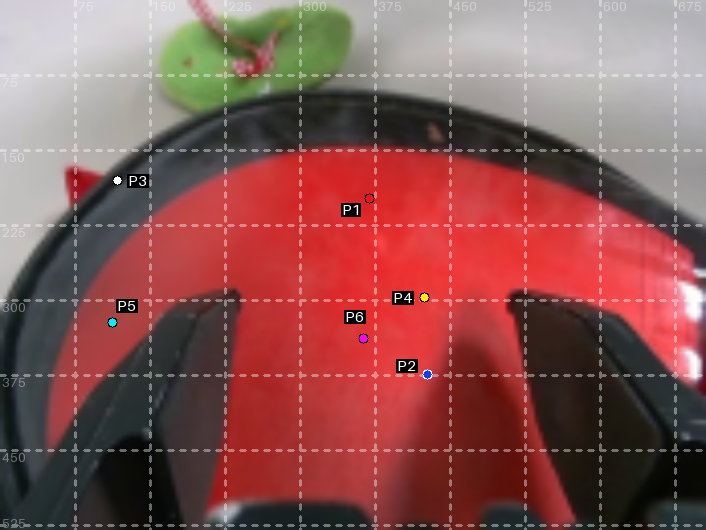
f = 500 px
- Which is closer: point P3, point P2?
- point P2
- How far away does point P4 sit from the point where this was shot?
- 12.3 cm
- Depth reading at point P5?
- 11.3 cm
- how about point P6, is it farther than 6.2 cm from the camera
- yes
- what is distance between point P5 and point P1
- 7.6 cm
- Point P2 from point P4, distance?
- 2.1 cm
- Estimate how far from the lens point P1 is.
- 14.6 cm
